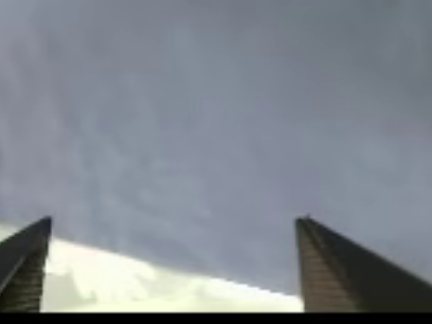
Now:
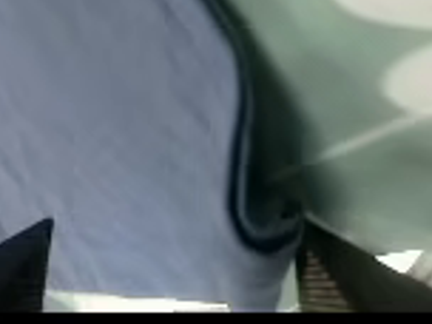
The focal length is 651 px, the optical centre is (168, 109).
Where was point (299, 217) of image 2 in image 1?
moved
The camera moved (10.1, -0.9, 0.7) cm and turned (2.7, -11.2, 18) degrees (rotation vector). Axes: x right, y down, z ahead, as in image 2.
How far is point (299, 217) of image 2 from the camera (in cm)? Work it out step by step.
Same point in image 1: it moved, so can't triangulate
Estimated depth ≈ 18.8 cm
